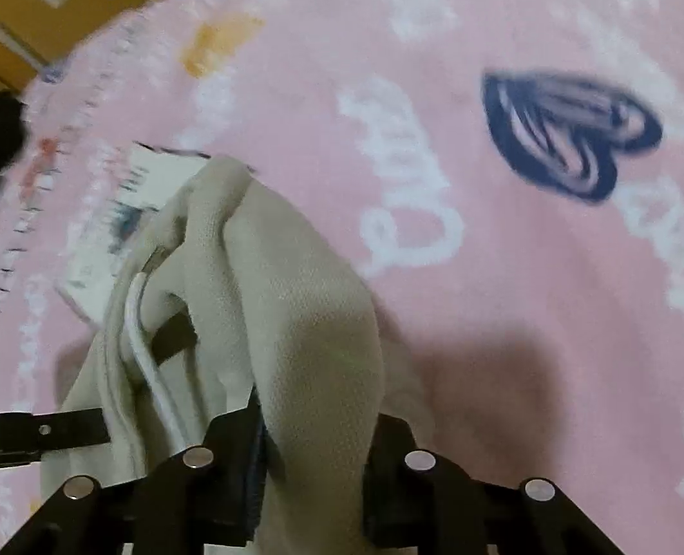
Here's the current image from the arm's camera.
### What depth does the camera see the blanket near [534, 287] at? Tell me briefly.
0.183 metres.

### What's the straight distance from point [438, 107] over to the blanket near [534, 287]? Tell me briefly.
Looks like 0.140 metres.

### What is the distance between the camera and point [222, 469]? Tell me briefly.
Estimated at 0.075 metres.

### Pick the farther one: point [438, 107] or point [634, 270]. Tell me briefly.
Point [438, 107], it's more distant.

### Tell me how far into the scene point [489, 337] sits, measured from the camera. Tell me briefly.
0.184 metres from the camera.

